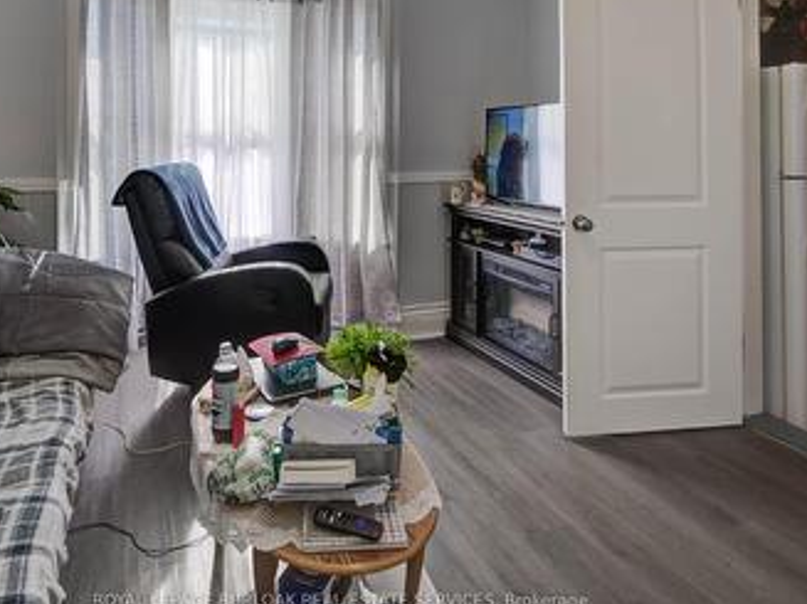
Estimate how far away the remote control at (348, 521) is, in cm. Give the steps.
Edges: (311, 515), (383, 531)
True size across the view ≈ 14.1 cm
Size in the image = sqrt((383 - 311)^2 + (531 - 515)^2) = 74 px
Focal length ≈ 650 px
Distance = focal length * true size / size in the image = 650 * 14.1 / 74 = 123.9 cm
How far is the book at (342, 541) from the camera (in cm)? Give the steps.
Edges: (300, 535), (406, 528)
True size across the view ≈ 20.0 cm
Size in the image = sqrt((406 - 300)^2 + (535 - 528)^2) = 106 px
Distance = focal length * true size / size in the image = 650 * 20.0 / 106 = 122.6 cm
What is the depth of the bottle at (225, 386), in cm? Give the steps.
Edges: (227, 341), (221, 443)
True size across the view ≈ 25.0 cm
Size in the image = sqrt((227 - 221)^2 + (443 - 341)^2) = 102 px
Distance = focal length * true size / size in the image = 650 * 25.0 / 102 = 159.3 cm
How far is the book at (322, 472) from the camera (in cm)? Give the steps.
Edges: (279, 473), (356, 473)
True size across the view ≈ 15.4 cm
Size in the image = 356 - 279 = 77 px
Distance = focal length * true size / size in the image = 650 * 15.4 / 77 = 130.0 cm
